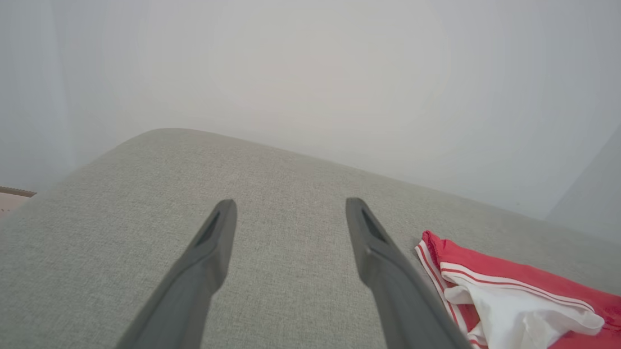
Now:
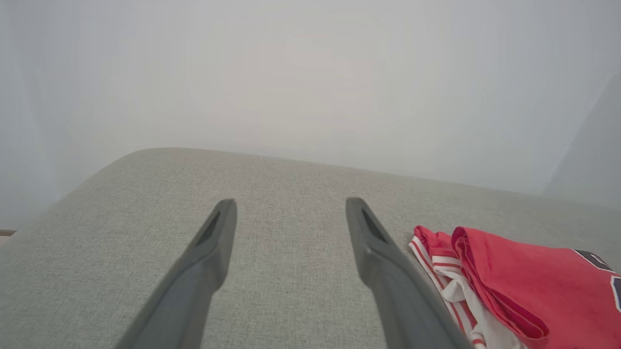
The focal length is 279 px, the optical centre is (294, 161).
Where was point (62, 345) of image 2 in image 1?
[87, 298]
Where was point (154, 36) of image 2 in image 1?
[186, 19]
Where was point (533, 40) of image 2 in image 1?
[556, 67]
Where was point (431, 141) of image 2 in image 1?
[443, 154]
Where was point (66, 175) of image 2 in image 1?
[82, 144]
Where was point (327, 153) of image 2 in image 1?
[339, 153]
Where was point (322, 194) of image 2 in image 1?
[334, 191]
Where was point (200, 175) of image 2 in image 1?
[220, 158]
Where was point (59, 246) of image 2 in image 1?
[86, 208]
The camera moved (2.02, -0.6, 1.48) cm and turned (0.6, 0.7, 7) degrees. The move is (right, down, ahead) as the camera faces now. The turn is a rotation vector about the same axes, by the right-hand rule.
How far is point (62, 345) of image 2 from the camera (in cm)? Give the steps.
Same point in image 1: (87, 298)
Lens distortion: too large to triangulate
Estimated depth ≈ 19.5 cm
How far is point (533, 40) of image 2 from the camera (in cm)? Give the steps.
Same point in image 1: (556, 67)
Lens distortion: too large to triangulate
Estimated depth ≈ 55.8 cm
